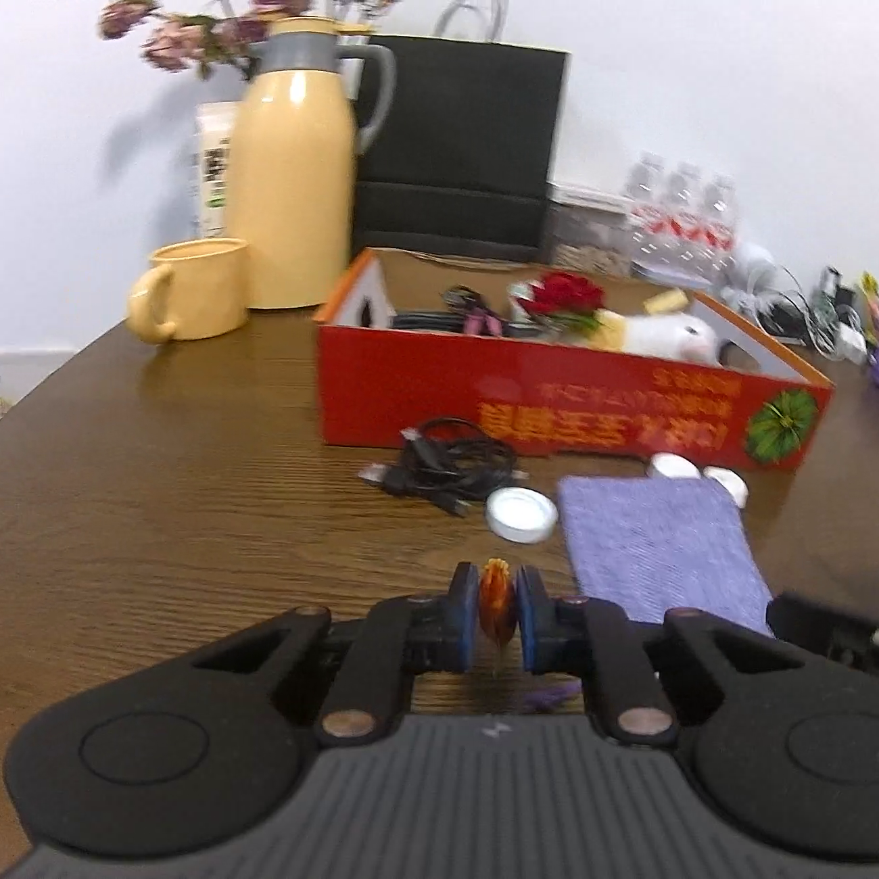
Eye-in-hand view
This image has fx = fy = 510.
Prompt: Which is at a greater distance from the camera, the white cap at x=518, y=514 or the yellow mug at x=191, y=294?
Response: yellow mug

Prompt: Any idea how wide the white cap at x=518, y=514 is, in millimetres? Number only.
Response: 34

